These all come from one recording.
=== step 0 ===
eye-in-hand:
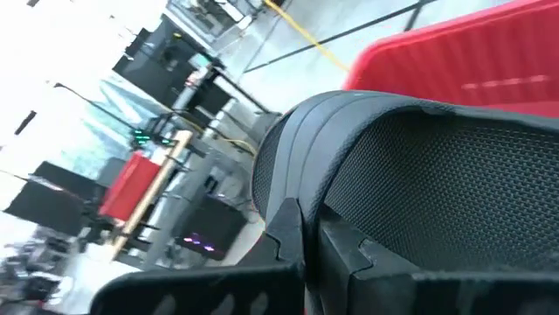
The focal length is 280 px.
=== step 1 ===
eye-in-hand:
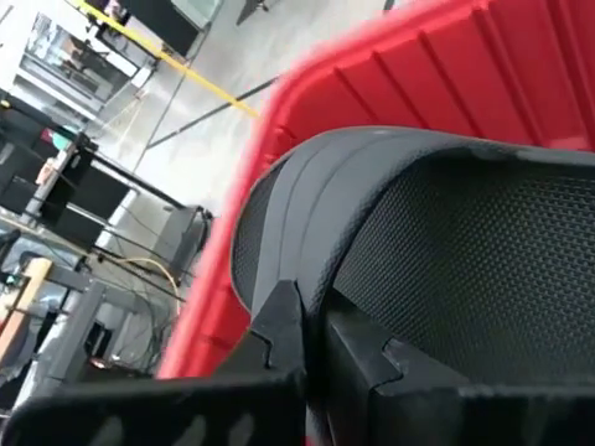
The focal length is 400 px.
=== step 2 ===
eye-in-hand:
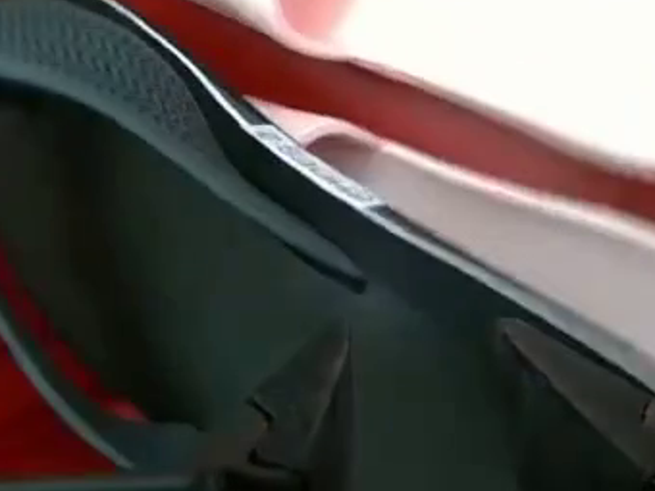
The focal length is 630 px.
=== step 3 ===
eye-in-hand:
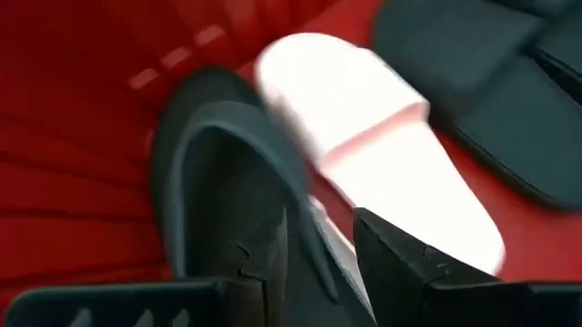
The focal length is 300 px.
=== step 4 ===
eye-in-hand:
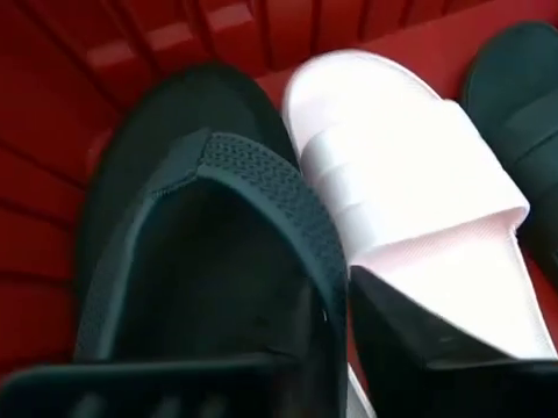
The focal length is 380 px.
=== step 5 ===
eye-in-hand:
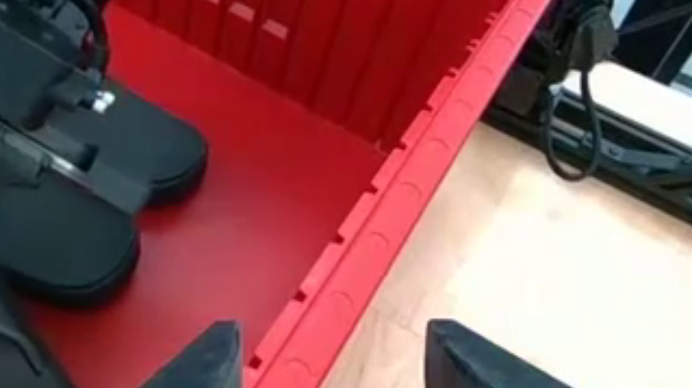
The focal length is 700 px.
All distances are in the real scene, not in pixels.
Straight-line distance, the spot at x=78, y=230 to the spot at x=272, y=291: 0.13m.
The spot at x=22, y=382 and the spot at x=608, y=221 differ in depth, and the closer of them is the spot at x=22, y=382.
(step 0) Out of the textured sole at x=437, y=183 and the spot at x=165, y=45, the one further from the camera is the spot at x=165, y=45.
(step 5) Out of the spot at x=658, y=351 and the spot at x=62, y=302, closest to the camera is the spot at x=62, y=302.
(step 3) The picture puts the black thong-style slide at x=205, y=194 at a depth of 0.19m.
